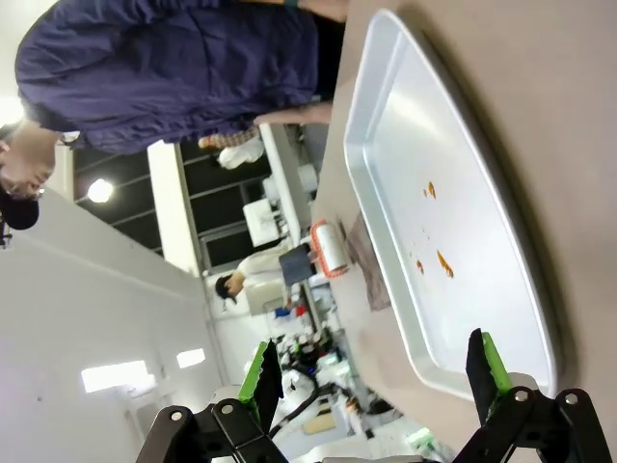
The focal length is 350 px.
distance camera the silver tray at (x=386, y=145)
I need it in centimeters. 41.1cm.
Please identify which of the surface at (x=507, y=268) and the surface at (x=255, y=329) is nearest the camera. The surface at (x=507, y=268).
How far would I have to move to get from the surface at (x=494, y=183) to the silver tray at (x=386, y=145) in a straight line? I need it in centimeters. 22.6cm.
Range to the surface at (x=576, y=357)? I need it in centimeters. 17.2cm.
What's the depth to the surface at (x=74, y=446)? I need it in centimeters. 163.2cm.
The surface at (x=388, y=100) is how far from the camera? I need it in centimeters. 36.1cm.
